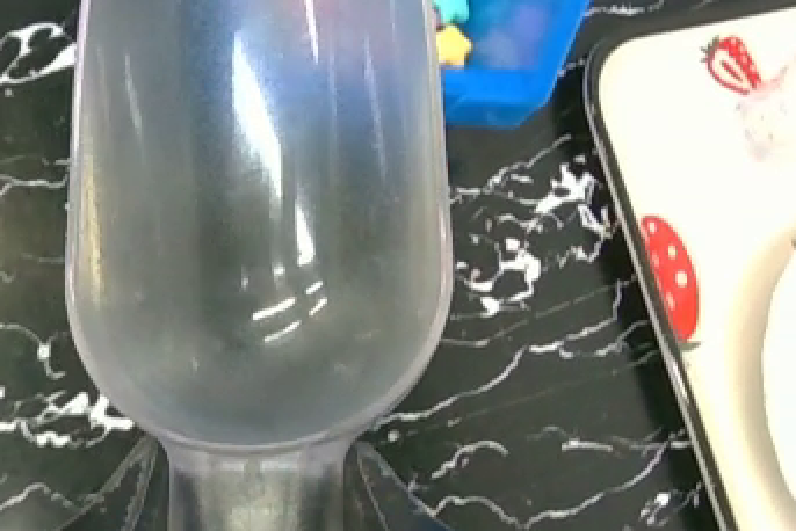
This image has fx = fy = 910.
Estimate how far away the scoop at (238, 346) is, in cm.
13.5
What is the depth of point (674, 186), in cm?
47.8
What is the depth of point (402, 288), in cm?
13.7
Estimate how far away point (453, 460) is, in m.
0.433
